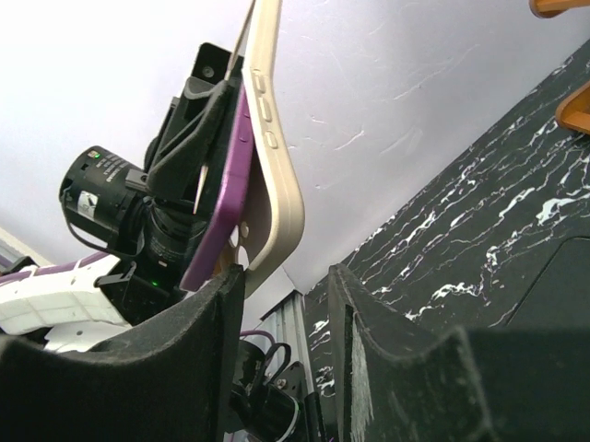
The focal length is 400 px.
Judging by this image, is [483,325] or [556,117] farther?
[556,117]

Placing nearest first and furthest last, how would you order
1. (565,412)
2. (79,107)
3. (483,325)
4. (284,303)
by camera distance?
(565,412)
(483,325)
(79,107)
(284,303)

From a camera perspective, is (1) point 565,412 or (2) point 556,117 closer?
(1) point 565,412

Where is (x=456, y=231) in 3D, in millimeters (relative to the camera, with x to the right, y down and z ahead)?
(217, 14, 529)

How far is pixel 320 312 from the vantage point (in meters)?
0.651

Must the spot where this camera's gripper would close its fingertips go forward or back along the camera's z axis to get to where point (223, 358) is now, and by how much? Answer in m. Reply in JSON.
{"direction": "back", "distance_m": 0.040}

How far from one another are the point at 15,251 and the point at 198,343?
768 millimetres

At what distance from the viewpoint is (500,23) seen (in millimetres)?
641

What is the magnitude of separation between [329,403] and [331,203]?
347 millimetres

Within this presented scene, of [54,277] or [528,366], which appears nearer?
[528,366]

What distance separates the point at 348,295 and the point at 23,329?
1.521ft

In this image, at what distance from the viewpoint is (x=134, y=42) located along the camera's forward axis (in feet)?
2.011

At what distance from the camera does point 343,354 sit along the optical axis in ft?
0.317

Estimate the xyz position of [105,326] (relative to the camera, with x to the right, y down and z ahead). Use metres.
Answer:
(-0.200, 0.111, 0.424)

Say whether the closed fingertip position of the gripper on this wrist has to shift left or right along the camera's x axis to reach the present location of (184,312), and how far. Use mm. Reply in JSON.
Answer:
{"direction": "left", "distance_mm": 22}

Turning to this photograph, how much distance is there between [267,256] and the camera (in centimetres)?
13.5

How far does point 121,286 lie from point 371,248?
426 mm

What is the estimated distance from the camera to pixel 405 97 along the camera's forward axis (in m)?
0.667

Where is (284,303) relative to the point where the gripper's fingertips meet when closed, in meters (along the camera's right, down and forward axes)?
(-0.017, 0.142, 0.631)

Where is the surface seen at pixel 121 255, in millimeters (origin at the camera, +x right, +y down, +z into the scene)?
(-146, 29, 338)

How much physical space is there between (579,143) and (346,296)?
0.505 meters

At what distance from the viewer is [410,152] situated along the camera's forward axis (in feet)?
2.285

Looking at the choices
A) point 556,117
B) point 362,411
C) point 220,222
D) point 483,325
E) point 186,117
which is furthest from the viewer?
point 556,117

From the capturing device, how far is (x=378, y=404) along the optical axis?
57 mm

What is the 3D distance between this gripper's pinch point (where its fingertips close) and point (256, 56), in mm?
85

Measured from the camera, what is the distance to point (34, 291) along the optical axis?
16.14 inches

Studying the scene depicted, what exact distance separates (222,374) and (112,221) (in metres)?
0.240
